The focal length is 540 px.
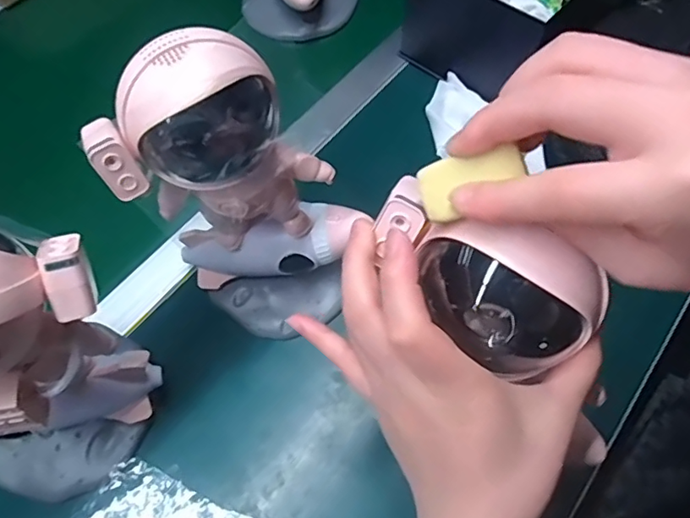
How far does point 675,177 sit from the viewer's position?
0.509ft

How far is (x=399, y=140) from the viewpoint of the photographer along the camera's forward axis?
0.531 meters

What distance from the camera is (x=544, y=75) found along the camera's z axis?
18.5 centimetres

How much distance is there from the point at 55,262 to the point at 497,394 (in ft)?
0.676

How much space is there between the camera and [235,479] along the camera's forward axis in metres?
0.387

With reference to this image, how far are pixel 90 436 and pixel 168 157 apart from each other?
221 millimetres

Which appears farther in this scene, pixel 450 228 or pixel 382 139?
pixel 382 139

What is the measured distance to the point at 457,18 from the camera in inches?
19.57

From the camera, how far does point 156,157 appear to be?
0.287 metres

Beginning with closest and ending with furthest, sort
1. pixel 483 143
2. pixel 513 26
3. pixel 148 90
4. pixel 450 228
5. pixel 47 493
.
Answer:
1. pixel 483 143
2. pixel 450 228
3. pixel 148 90
4. pixel 47 493
5. pixel 513 26

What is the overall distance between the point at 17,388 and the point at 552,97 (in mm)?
281

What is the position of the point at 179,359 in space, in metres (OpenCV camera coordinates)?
(-0.131, 0.079, 0.425)

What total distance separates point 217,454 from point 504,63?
42.3cm

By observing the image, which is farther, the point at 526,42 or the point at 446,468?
the point at 526,42

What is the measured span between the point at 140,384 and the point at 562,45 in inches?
13.18

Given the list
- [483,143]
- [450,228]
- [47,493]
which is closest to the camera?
[483,143]

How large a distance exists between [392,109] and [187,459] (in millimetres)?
378

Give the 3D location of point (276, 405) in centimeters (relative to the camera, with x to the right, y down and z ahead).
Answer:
(-5.3, 11.3, 41.5)

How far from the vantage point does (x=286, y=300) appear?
1.431 feet

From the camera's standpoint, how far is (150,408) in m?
0.391

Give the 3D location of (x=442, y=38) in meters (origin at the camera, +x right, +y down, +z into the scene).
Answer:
(0.096, -0.217, 0.529)

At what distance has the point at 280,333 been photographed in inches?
17.00

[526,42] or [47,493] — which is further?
[526,42]
